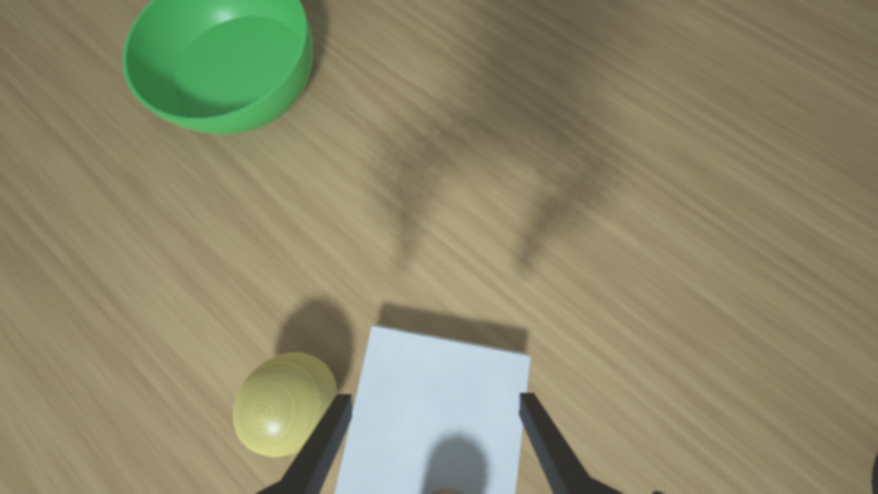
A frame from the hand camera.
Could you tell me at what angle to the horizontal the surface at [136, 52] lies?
about 85°
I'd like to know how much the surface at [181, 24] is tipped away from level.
about 66°
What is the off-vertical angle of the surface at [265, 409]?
about 83°
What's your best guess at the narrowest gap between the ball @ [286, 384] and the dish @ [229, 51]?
about 16.3 cm
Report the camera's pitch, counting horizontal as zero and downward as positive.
about 77°
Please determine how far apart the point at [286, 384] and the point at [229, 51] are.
about 27.4 cm
